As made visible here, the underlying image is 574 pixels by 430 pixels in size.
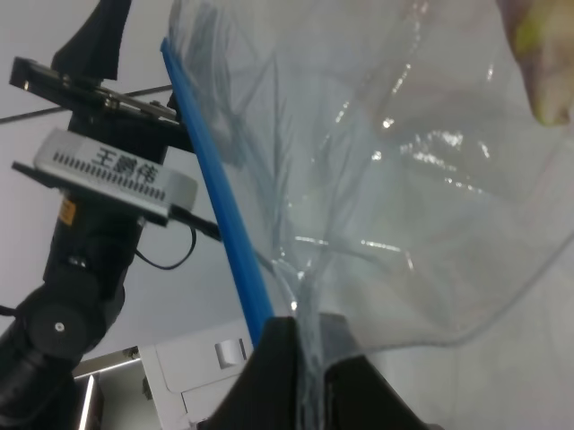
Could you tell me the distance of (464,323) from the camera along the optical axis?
0.33m
